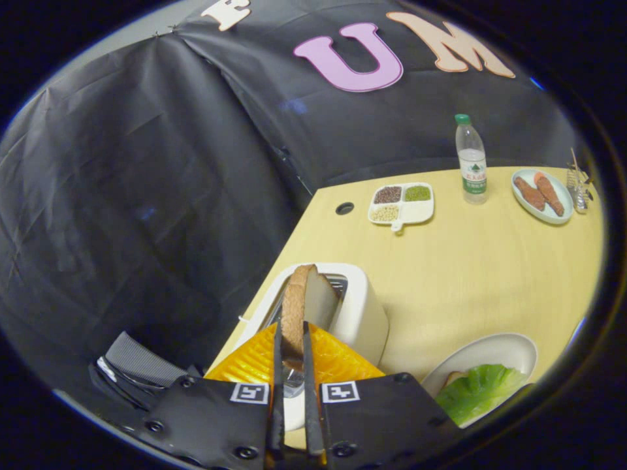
Q: Which one is deeper in the image, the spot at pixel (112, 260) or the spot at pixel (184, 271)?
A: spot at pixel (184, 271)
Q: Quick one: depth of the spot at pixel (132, 288)? I need it in centimeters. Digits only.
A: 50.3
Q: Depth estimate for the spot at pixel (314, 359), please. I need it in centimeters. Digits only.
A: 9.3
Q: How far off is the spot at pixel (413, 322) from whoever took this picture? I need it in centimeters. Digits only.
A: 28.7
Q: Camera distance of the spot at pixel (160, 378)? I need it in centimeters. Digits only.
A: 45.2
Q: How far is the spot at pixel (289, 248) from me, looking through this camera? I need it in centimeters. Digits only.
A: 57.8
Q: Could you tell me how far apart the spot at pixel (289, 248) and the spot at pixel (184, 271) really are? I need it in centimeters. Digits only.
A: 41.2
